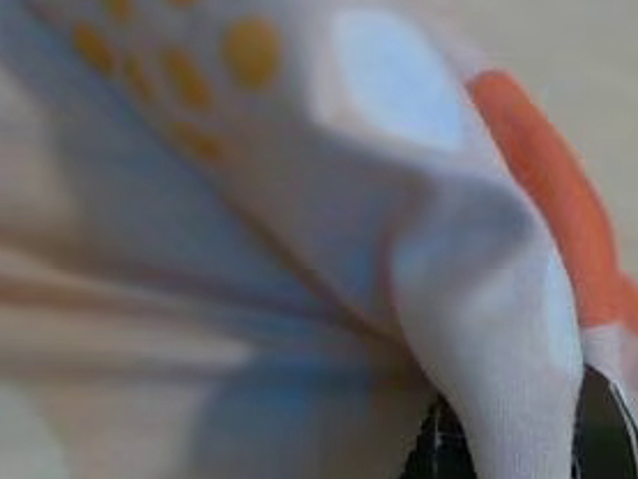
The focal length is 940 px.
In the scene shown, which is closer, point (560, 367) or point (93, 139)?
point (560, 367)

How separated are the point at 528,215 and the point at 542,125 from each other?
0.079 ft

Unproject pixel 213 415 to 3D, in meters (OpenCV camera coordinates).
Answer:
(-0.012, 0.020, 0.109)

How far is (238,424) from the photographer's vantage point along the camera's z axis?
0.108 meters

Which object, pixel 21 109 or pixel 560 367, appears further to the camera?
pixel 21 109

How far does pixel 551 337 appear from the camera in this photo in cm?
8.5

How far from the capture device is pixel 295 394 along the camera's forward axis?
10.7 centimetres

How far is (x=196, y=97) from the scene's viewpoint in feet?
0.350

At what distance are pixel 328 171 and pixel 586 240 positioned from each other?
0.097 feet

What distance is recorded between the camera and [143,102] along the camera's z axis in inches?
4.51

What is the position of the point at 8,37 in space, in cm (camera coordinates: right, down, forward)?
(-3.7, -2.5, 11.9)

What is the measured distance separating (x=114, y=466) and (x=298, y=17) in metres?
0.053

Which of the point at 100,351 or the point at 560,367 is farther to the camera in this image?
the point at 100,351

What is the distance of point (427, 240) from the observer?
0.090 meters

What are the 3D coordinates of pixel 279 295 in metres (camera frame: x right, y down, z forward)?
(-0.004, 0.006, 0.110)

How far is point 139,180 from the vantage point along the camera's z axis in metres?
0.116

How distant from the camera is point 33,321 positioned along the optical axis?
0.114 m

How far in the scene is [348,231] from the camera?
0.324 feet

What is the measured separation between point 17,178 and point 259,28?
0.037 m

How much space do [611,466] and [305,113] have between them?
46 mm

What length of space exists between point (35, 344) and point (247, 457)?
0.094 ft
